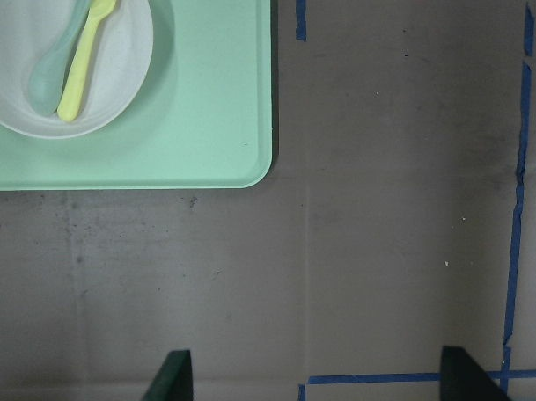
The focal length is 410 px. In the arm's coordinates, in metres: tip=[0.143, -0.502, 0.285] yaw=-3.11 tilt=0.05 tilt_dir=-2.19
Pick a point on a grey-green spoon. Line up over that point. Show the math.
Grey-green spoon: pixel (47, 74)
Where the gripper would land: (288, 244)
Offset right in the picture ≈ -0.237 m
Offset up in the picture ≈ 0.181 m
Picture right, in the arm's axes = (cos(yaw), sin(yaw)) = (cos(-3.11), sin(-3.11)) = (-1.000, -0.032)
Picture up, in the arm's axes = (-sin(yaw), cos(yaw)) = (0.032, -1.000)
Move = offset right · picture right + offset up · picture up = -0.237 · (-1.000, -0.032) + 0.181 · (0.032, -1.000) = (0.243, -0.173) m
Target = tip + move = (0.143, -0.502) + (0.243, -0.173) = (0.386, -0.675) m
Distance to move = √(0.243² + (-0.173)²) = 0.298 m
Lined up before the move (within 0.02 m)? 0.298 ≥ 0.02, so no
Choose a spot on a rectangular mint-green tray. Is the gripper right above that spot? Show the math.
Rectangular mint-green tray: pixel (194, 129)
Where the gripper would land: (288, 244)
Offset right in the picture ≈ -0.095 m
Offset up in the picture ≈ 0.124 m
Picture right, in the arm's axes = (cos(yaw), sin(yaw)) = (cos(-3.11), sin(-3.11)) = (-1.000, -0.032)
Picture up, in the arm's axes = (-sin(yaw), cos(yaw)) = (0.032, -1.000)
Move = offset right · picture right + offset up · picture up = -0.095 · (-1.000, -0.032) + 0.124 · (0.032, -1.000) = (0.099, -0.121) m
Target = tip + move = (0.143, -0.502) + (0.099, -0.121) = (0.242, -0.623) m
Distance to move = √(0.099² + (-0.121)²) = 0.156 m
Lined up (within 0.02 m)? 0.156 ≥ 0.02, so no
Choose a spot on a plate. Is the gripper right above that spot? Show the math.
Plate: pixel (32, 24)
Where the gripper would land: (288, 244)
Offset right in the picture ≈ -0.252 m
Offset up in the picture ≈ 0.230 m
Picture right, in the arm's axes = (cos(yaw), sin(yaw)) = (cos(-3.11), sin(-3.11)) = (-1.000, -0.032)
Picture up, in the arm's axes = (-sin(yaw), cos(yaw)) = (0.032, -1.000)
Move = offset right · picture right + offset up · picture up = -0.252 · (-1.000, -0.032) + 0.230 · (0.032, -1.000) = (0.259, -0.222) m
Target = tip + move = (0.143, -0.502) + (0.259, -0.222) = (0.402, -0.724) m
Distance to move = √(0.259² + (-0.222)²) = 0.341 m
Lined up (within 0.02 m)? 0.341 ≥ 0.02, so no
